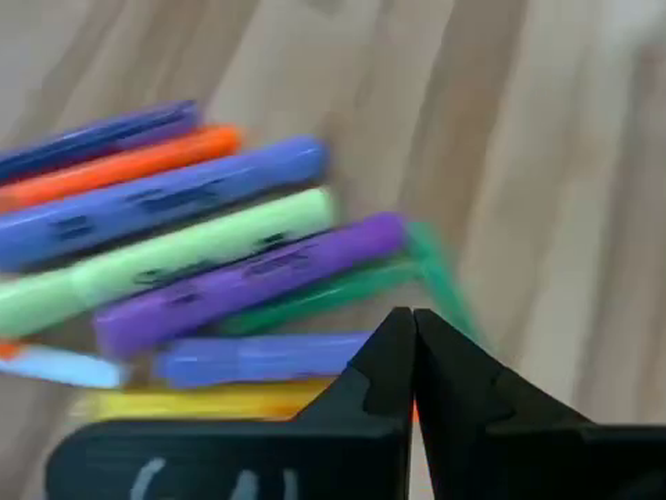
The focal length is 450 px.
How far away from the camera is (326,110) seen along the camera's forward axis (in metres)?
0.201

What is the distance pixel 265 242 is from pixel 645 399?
229 millimetres

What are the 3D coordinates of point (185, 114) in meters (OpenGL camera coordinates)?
(-0.055, 0.051, -0.176)

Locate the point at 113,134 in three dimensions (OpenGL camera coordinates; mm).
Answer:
(-77, 41, -167)

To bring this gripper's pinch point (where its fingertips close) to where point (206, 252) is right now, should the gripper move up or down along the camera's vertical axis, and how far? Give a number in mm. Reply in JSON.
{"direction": "up", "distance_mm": 19}

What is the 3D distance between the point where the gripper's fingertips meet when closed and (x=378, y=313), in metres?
0.088

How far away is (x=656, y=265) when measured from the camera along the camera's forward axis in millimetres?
251

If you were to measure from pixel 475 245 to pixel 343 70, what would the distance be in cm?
10.3

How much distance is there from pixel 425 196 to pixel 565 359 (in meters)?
0.113

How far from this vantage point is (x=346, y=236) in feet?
0.593

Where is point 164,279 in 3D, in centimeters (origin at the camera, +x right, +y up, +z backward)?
(-5.8, -1.0, -16.1)

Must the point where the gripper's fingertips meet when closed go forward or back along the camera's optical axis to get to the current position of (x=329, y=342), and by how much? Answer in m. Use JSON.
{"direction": "forward", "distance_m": 0.066}

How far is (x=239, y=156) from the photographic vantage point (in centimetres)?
17.5

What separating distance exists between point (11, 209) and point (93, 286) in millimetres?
38

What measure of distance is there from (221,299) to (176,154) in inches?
2.18

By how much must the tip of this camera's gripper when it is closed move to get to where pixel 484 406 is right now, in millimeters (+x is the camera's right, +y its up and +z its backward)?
(0, -2, 48)

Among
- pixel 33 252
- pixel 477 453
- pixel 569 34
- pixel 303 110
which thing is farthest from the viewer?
pixel 569 34

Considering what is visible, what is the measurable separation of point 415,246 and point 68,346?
137 mm

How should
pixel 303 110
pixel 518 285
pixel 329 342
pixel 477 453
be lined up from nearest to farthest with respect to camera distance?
pixel 477 453 → pixel 329 342 → pixel 303 110 → pixel 518 285

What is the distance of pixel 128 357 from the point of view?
0.165 m

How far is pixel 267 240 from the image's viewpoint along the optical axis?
172 millimetres

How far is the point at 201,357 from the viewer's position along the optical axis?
161 mm

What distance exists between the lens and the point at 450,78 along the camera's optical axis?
0.731 feet

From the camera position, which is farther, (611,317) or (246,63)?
(611,317)

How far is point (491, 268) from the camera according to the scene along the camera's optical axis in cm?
21.6

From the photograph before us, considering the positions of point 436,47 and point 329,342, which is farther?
point 436,47

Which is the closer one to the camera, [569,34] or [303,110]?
[303,110]
